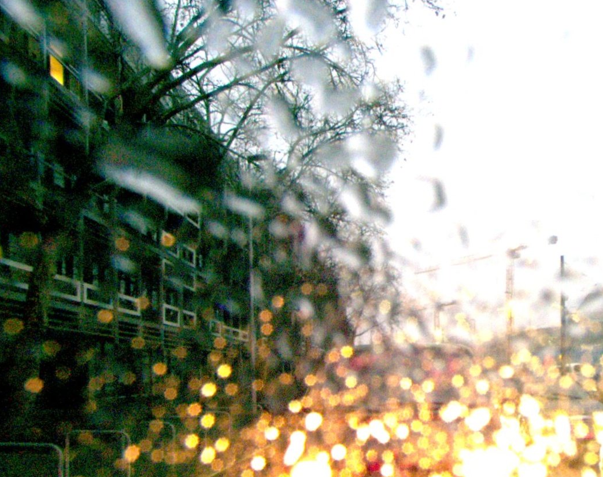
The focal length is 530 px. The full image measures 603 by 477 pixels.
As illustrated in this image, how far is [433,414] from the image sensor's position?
487 centimetres

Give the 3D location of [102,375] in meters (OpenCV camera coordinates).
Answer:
(-9.07, 6.60, 26.45)

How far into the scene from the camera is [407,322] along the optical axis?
61.6 metres

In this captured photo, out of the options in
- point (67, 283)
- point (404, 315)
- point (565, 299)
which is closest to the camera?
point (67, 283)

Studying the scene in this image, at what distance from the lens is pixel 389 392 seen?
5262mm

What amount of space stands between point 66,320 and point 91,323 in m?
1.66

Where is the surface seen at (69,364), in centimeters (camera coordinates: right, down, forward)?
(-993, 577, 2533)

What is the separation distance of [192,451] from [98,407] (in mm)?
15317

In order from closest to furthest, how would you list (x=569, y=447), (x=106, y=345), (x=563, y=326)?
(x=569, y=447)
(x=106, y=345)
(x=563, y=326)

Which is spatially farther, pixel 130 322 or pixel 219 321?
pixel 219 321

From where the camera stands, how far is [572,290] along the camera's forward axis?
115 ft

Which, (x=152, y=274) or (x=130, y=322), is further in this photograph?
(x=152, y=274)

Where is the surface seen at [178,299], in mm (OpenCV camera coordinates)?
(-7393, 4148, 36088)

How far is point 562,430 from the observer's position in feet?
27.5

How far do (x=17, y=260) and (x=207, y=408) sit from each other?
8.85 meters

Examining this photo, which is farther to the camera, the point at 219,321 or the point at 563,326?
the point at 219,321

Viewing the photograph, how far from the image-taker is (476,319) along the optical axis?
64.5 m

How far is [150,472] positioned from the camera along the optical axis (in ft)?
31.9

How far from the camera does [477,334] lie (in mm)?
63917

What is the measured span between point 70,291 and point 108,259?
145 inches

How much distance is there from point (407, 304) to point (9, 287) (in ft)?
155

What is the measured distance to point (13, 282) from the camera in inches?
856

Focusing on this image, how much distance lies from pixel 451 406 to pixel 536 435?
5.11 m
